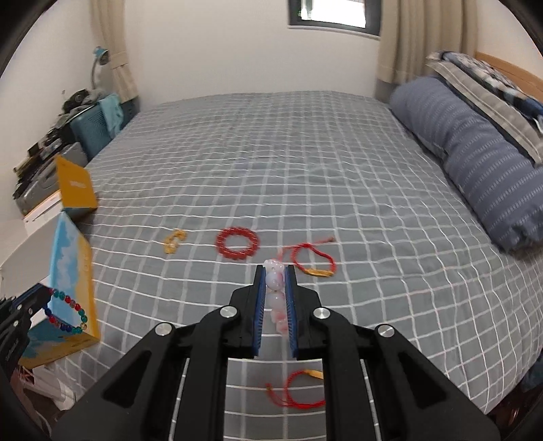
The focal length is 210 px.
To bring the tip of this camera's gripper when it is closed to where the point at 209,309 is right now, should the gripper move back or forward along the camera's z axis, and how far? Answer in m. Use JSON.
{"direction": "forward", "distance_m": 0.131}

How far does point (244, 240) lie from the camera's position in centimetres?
35.2

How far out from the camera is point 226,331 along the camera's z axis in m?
0.07

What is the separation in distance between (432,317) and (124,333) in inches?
18.54

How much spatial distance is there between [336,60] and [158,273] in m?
1.17

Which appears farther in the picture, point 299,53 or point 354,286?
point 299,53

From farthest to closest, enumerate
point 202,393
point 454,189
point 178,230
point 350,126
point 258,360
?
point 350,126, point 454,189, point 178,230, point 258,360, point 202,393

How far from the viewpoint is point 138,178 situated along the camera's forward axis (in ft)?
1.74

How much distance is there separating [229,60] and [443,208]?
1135 mm

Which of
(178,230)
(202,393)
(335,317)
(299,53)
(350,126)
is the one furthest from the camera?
(299,53)

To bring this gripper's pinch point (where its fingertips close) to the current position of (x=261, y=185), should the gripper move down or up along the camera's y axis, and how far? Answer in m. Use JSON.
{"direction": "up", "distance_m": 0.120}

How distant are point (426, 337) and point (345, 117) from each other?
2.737 feet

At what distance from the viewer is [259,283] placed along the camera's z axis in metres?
0.10

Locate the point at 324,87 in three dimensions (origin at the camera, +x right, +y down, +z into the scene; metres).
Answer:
(0.250, -0.713, 0.932)

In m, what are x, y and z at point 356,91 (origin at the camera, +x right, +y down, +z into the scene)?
(0.433, -0.709, 0.927)

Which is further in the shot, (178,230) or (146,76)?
(146,76)

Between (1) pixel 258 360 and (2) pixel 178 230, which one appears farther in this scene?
(2) pixel 178 230

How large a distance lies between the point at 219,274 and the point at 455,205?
57.6 centimetres

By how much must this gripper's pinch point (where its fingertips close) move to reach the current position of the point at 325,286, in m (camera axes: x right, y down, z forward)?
(0.068, 0.057, 0.155)

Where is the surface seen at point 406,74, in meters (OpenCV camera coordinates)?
(0.629, -0.717, 0.681)

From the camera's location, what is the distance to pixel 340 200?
1.407 feet

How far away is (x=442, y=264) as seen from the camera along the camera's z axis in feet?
0.94

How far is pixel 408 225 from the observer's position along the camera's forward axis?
0.36m

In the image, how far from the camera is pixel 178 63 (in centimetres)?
82.4

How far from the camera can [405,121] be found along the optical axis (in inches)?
28.12

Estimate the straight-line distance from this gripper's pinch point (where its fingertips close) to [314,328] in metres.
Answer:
0.06

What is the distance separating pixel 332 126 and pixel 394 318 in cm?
71.5
